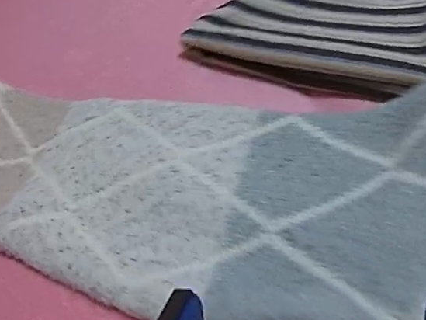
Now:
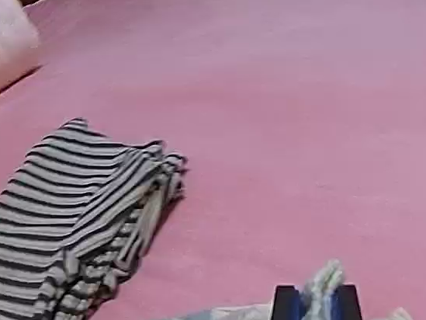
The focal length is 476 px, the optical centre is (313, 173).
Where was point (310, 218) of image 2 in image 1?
out of view
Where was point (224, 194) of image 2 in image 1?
out of view
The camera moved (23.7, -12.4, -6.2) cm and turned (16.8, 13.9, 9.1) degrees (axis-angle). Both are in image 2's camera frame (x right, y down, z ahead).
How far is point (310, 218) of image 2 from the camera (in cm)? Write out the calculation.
Same point in image 1: out of view, so can't triangulate
Estimated depth ≈ 46.5 cm
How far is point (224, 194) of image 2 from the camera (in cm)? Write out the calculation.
Same point in image 1: out of view, so can't triangulate
Estimated depth ≈ 51.4 cm
